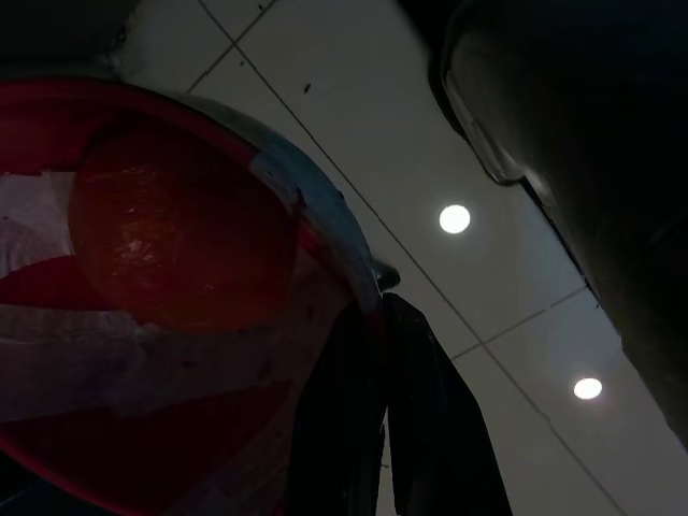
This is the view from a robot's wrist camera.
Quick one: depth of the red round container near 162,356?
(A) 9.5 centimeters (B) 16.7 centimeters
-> (B)
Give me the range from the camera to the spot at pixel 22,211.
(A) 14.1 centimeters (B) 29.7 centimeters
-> (A)
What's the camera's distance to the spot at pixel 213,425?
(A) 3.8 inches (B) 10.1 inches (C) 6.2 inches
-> (C)
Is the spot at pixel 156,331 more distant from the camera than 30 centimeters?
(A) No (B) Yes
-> (A)
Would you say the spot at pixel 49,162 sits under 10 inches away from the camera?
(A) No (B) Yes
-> (B)
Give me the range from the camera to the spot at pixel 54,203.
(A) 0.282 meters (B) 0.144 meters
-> (B)
